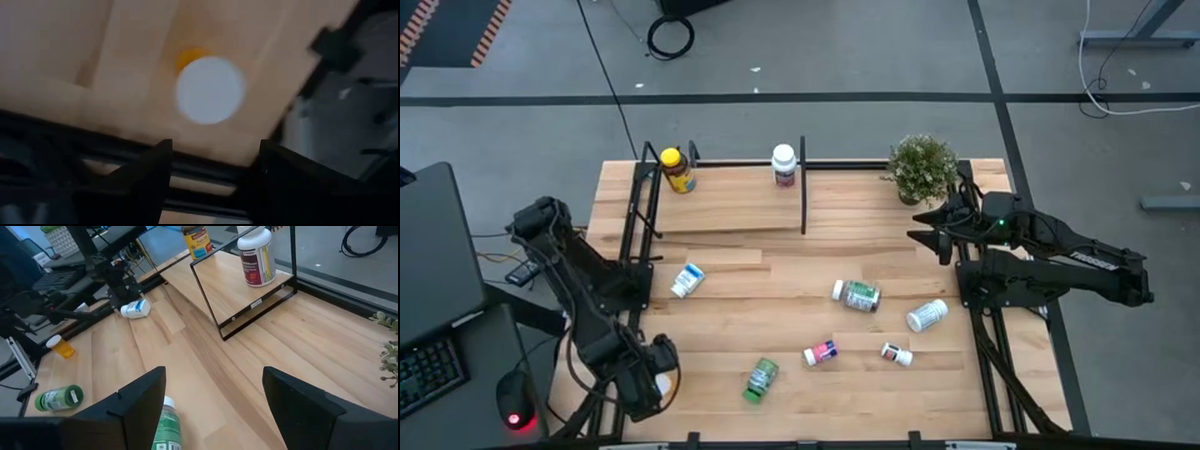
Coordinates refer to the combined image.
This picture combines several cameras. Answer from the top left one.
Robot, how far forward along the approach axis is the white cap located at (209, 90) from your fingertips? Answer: approximately 3.0 centimetres
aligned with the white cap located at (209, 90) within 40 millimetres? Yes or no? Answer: yes
